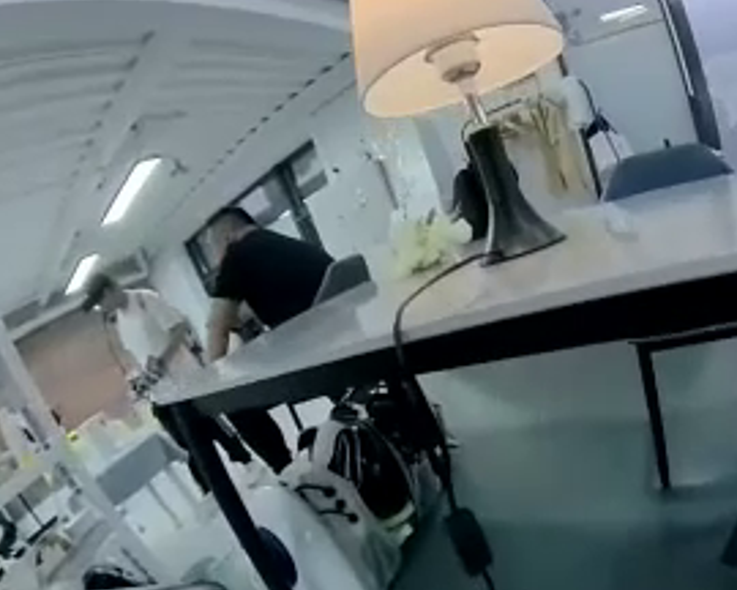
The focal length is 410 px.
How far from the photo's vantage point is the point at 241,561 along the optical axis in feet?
4.866

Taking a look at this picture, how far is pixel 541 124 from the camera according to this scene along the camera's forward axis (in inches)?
112.78

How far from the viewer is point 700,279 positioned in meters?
0.175

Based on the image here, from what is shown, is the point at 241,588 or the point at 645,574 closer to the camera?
the point at 645,574

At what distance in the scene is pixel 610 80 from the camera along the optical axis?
2.819m

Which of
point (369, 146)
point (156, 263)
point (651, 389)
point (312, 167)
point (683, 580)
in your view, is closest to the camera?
point (683, 580)

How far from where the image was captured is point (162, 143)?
410.8cm

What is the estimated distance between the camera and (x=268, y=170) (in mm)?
5146

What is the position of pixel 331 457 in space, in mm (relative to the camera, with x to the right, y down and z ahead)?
(-110, 409, 1042)

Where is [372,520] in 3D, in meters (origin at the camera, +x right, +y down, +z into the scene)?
(-0.016, 0.569, 0.983)

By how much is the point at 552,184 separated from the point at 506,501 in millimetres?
2558

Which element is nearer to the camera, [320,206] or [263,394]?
[263,394]

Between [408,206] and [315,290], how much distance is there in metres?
2.190

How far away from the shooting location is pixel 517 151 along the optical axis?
3080 mm

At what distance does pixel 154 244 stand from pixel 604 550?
7.014 metres

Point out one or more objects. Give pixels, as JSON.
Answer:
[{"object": "lamp", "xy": [451, 6]}]

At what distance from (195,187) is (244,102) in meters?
1.963

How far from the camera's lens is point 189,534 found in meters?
2.067
